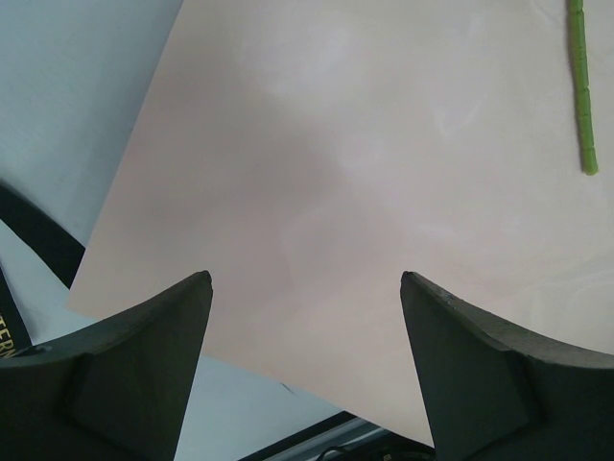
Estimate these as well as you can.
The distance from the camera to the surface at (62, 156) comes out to 0.20 m.
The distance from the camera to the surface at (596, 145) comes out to 0.21 m.
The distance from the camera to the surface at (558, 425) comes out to 0.06 m.
